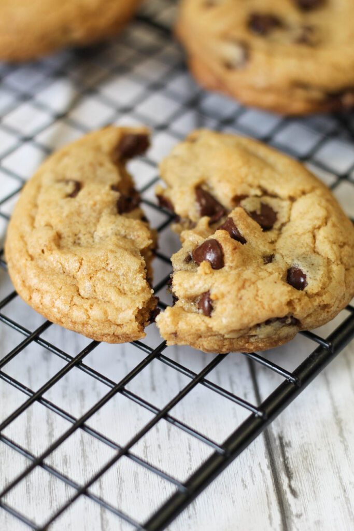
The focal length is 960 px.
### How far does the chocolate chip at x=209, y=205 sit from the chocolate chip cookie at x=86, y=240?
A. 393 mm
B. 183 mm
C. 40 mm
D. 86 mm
C

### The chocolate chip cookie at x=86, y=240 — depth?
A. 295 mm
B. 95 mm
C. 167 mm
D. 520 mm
A

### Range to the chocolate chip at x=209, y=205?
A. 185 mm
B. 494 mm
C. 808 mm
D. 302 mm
D

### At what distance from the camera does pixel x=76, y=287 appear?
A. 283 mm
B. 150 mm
A

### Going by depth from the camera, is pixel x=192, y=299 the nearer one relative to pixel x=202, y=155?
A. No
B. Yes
B

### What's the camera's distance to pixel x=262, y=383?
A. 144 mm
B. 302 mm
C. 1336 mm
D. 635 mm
B

